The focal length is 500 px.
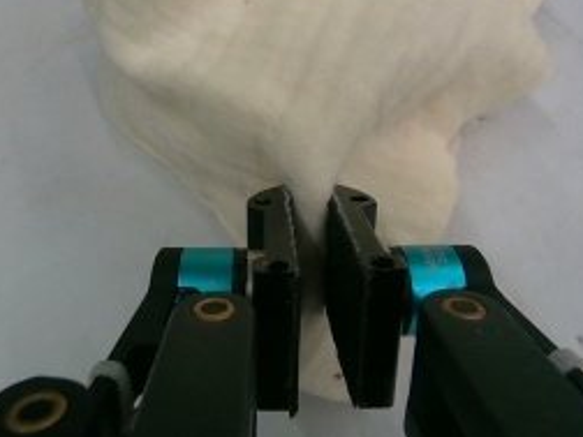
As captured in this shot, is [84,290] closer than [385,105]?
No

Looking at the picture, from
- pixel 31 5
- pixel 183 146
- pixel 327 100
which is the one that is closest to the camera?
pixel 327 100

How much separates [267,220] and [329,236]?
1.6 cm

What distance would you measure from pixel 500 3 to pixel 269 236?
82 millimetres

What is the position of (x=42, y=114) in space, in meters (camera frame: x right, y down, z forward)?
(-0.083, -0.035, 0.160)

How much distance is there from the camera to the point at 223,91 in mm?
110

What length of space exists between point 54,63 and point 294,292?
142 millimetres

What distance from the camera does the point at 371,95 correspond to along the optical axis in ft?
0.359

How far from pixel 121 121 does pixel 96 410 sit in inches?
4.62

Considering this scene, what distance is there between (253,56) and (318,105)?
19 mm

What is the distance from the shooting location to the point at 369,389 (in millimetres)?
81

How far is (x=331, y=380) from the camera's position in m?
0.107

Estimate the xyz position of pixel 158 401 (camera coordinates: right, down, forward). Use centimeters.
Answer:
(-1.4, 1.9, 5.3)

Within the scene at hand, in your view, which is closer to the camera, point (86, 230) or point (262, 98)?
point (262, 98)

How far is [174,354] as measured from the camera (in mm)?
59

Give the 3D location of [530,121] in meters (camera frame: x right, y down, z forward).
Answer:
(0.069, -0.028, 0.150)

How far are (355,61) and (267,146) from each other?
0.026 m

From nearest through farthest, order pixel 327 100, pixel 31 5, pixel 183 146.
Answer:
pixel 327 100 < pixel 183 146 < pixel 31 5

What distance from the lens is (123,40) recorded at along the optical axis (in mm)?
124

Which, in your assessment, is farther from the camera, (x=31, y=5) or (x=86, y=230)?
(x=31, y=5)

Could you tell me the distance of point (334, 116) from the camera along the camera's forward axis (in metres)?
0.106

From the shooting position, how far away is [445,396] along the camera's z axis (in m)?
0.065

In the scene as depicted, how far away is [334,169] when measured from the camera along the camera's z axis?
0.342 ft
